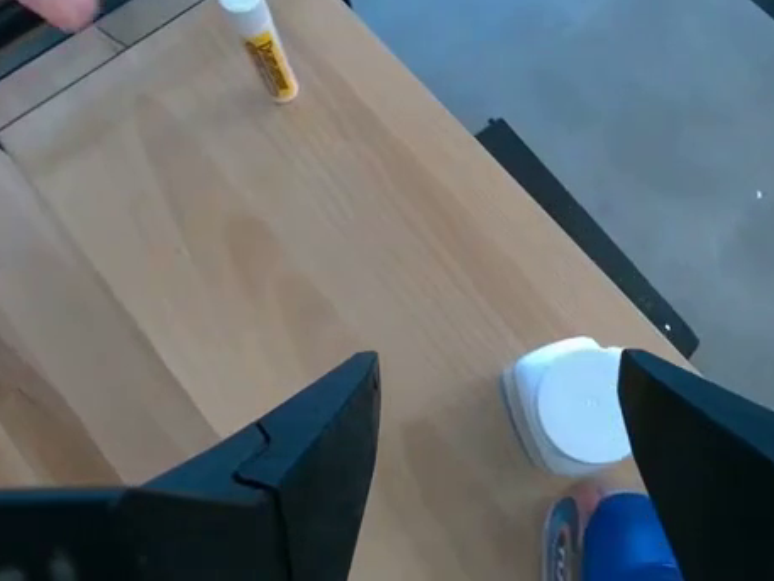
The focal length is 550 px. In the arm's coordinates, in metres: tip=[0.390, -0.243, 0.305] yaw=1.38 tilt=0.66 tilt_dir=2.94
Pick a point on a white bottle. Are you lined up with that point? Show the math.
White bottle: at (559, 385)
Going straight down, the gripper lands at: (476, 417)
Gap right in the image ~ 0.025 m
Gap up in the image ~ 0.007 m
Image right, in the arm's axes = (cos(yaw), sin(yaw)) = (cos(1.38), sin(1.38)) = (0.190, 0.982)
Image up, in the arm's axes = (-sin(yaw), cos(yaw)) = (-0.982, 0.190)
Move = gap right * image right + gap up * image up = 0.025 * (0.190, 0.982) + 0.007 * (-0.982, 0.190) = (-0.002, 0.026) m
Target = tip + move = (0.390, -0.243) + (-0.002, 0.026) = (0.388, -0.217) m
Distance to move = sqrt((-0.002)**2 + 0.026**2) = 0.026 m
Lined up (within 0.02 m)? 0.026 >= 0.02, so no
